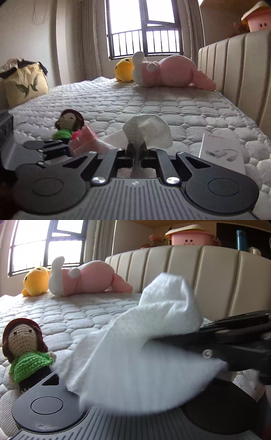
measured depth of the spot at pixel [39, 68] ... 1043 mm
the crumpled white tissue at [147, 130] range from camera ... 129 mm
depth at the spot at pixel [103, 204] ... 40 mm
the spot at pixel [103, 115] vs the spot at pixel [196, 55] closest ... The spot at pixel [103, 115]
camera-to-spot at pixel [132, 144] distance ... 119 mm
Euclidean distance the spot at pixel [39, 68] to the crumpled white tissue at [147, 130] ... 1525 mm
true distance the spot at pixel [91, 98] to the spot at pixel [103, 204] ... 728 mm
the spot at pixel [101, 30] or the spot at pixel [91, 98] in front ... The spot at pixel [91, 98]
